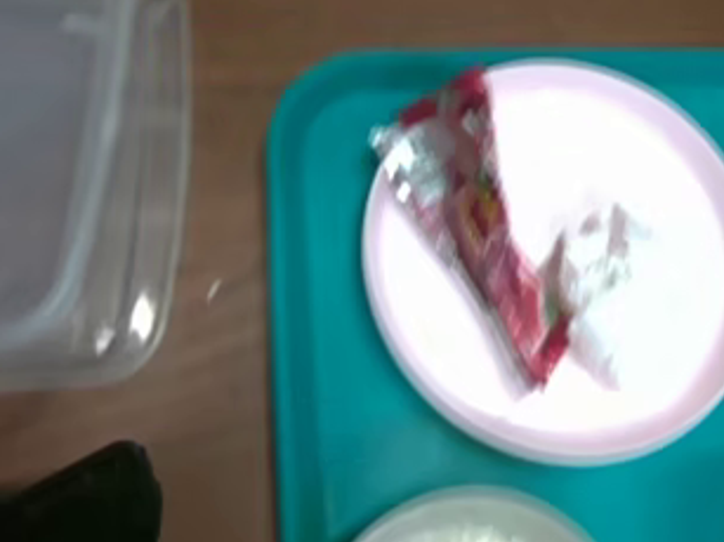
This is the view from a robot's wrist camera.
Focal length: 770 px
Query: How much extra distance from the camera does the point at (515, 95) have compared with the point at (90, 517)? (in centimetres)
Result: 27.0 cm.
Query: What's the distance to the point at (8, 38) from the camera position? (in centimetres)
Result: 36.8 cm.
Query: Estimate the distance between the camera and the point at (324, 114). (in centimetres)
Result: 36.7 cm.
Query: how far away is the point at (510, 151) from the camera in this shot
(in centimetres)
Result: 36.2 cm.
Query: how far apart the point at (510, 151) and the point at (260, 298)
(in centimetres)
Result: 13.3 cm.
